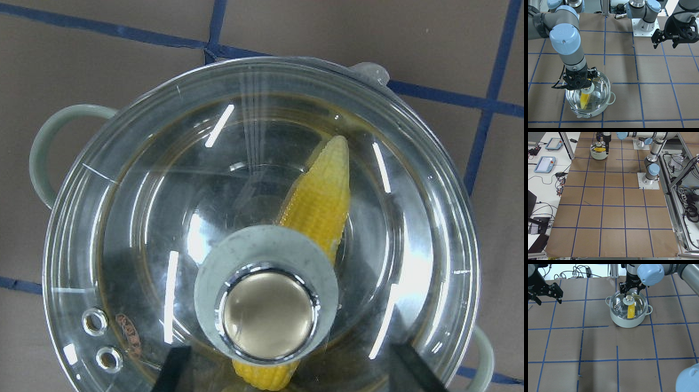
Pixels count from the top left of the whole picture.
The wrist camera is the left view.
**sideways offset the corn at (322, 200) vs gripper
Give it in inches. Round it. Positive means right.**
+1

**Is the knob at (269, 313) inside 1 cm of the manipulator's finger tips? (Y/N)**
N

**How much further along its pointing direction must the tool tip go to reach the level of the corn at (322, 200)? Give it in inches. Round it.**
5

